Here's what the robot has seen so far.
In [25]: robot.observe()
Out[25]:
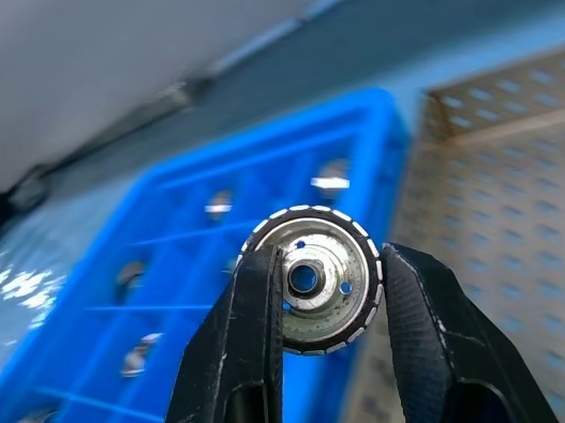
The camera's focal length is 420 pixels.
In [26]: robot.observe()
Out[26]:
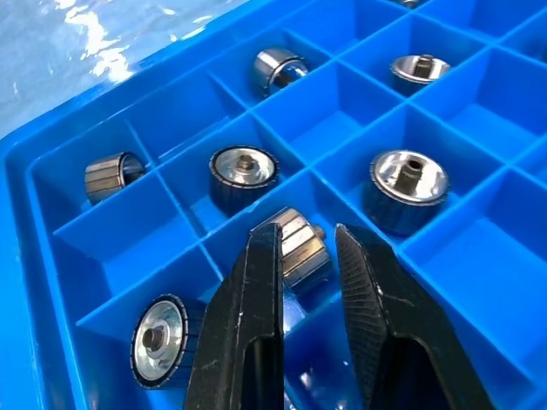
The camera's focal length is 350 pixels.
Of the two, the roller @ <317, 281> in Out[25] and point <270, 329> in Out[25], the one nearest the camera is point <270, 329> in Out[25].
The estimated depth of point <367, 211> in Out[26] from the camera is 0.148 m.
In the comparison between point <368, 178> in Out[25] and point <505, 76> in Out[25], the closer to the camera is point <368, 178> in Out[25].
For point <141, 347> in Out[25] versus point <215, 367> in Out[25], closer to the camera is point <215, 367> in Out[25].
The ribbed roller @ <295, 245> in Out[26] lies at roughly 0.122 m from the camera.
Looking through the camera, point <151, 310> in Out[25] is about 0.257 m away.
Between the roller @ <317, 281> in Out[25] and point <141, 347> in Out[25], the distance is 0.189 m.
